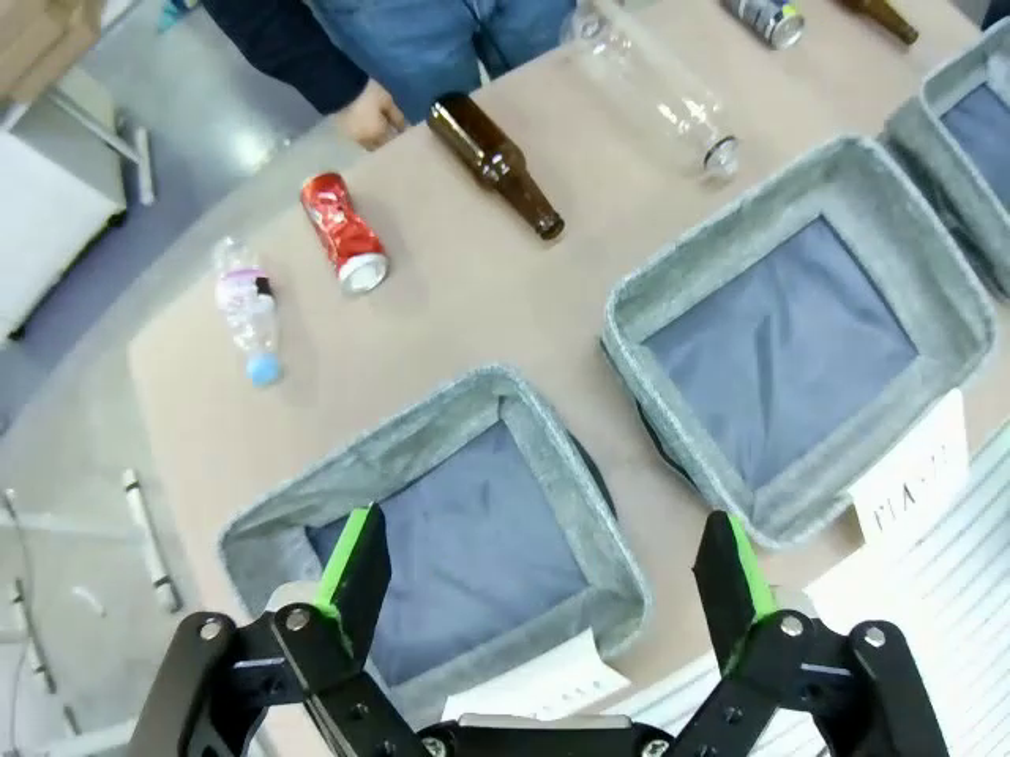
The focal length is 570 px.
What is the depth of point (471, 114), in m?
0.503
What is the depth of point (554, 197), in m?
0.507
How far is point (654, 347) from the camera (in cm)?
45.5
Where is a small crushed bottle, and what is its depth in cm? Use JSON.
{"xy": [243, 292], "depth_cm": 49.7}
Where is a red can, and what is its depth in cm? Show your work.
Position in the image: (355, 253)
Edge pixels: (322, 242), (363, 222)
Apparent size = √((363 - 322)² + (242 - 222)²) = 46 px
Real size ≈ 4.2 cm
Depth = focal length · real size / apparent size = 570 · 4.2 / 46 = 52.0 cm
